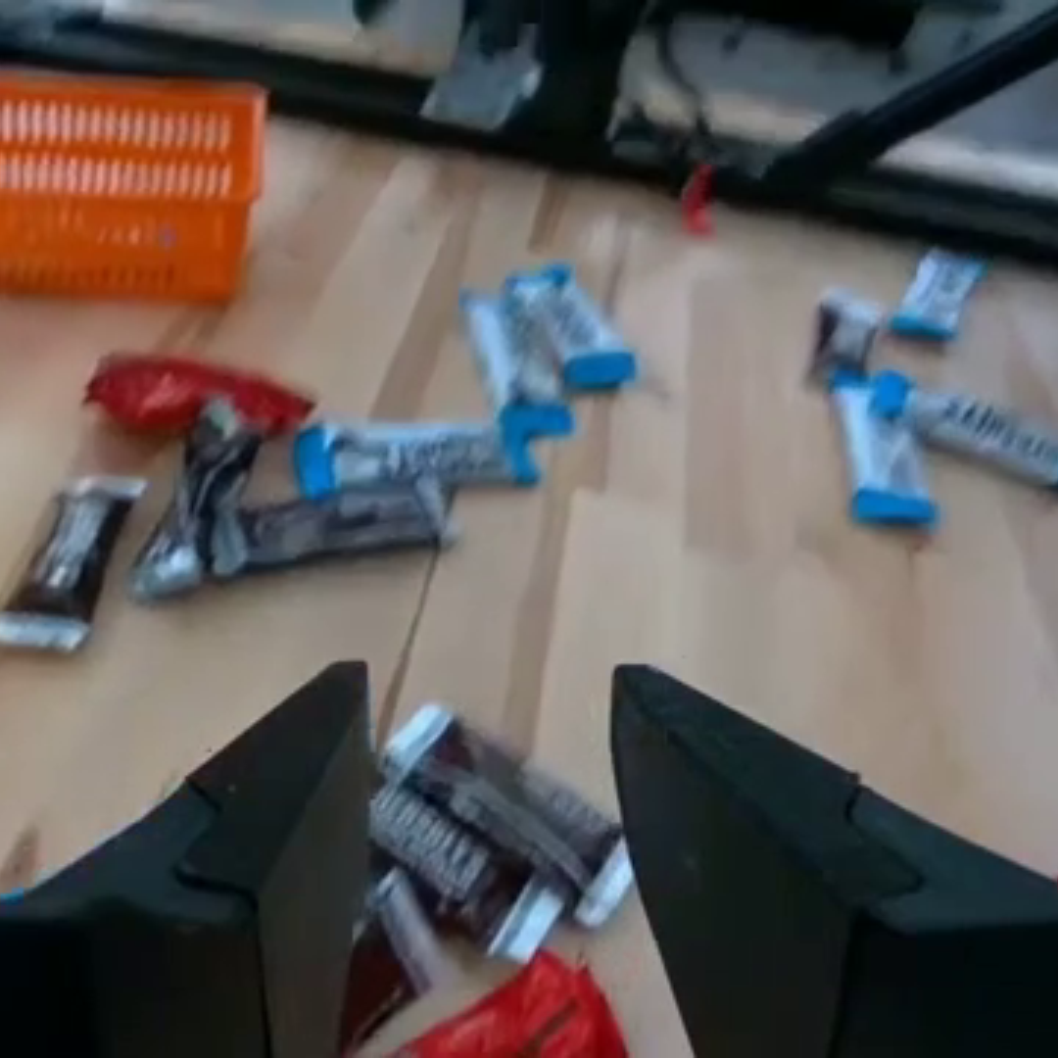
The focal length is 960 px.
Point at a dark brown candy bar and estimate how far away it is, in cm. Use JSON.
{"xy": [533, 818], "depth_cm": 26.1}
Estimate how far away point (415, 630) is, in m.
0.317
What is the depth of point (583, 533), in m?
0.357
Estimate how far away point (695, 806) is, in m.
0.082
